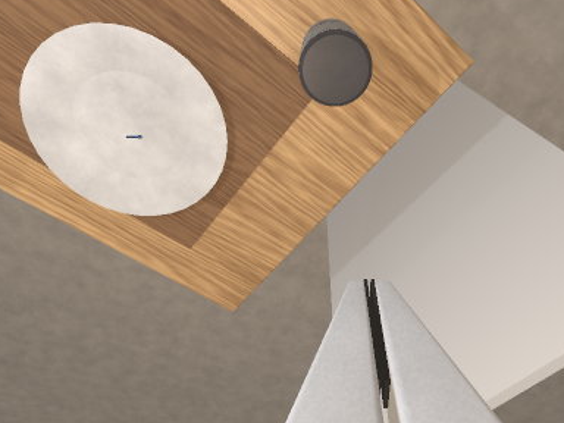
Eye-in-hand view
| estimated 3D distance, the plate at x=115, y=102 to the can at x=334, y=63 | 0.290 m |
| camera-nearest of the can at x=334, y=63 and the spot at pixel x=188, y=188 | the can at x=334, y=63 |
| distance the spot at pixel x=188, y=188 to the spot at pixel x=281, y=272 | 0.988 m |
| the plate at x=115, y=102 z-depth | 0.482 m |
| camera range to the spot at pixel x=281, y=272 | 1.471 m |
